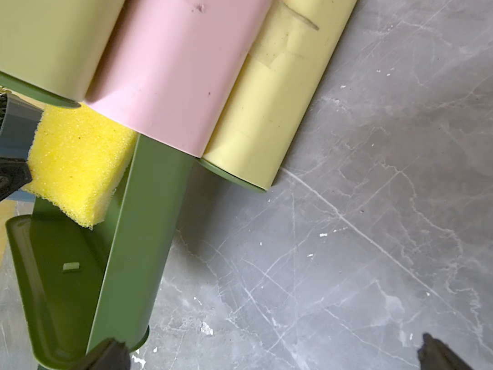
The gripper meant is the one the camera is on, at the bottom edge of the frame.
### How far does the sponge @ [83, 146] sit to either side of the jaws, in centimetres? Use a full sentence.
Relative to the jaws, the side-to-side position of the sponge @ [83, 146] is 13.3 cm to the left.

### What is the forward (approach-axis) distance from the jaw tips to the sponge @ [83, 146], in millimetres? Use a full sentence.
Moving straight along its axis, the tool tip reaches the level of the sponge @ [83, 146] after 144 mm.

